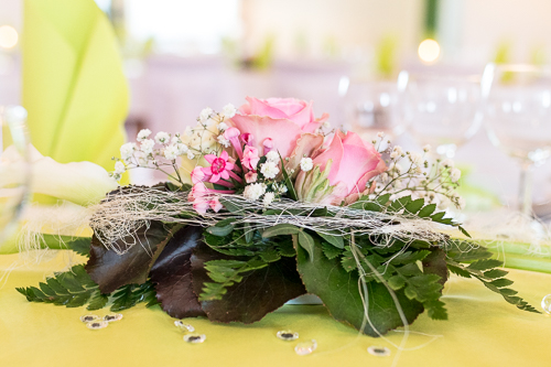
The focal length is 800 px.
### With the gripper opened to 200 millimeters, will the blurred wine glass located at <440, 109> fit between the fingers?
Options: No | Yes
Yes

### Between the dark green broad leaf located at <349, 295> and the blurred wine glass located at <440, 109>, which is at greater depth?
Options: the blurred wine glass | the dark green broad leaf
the blurred wine glass

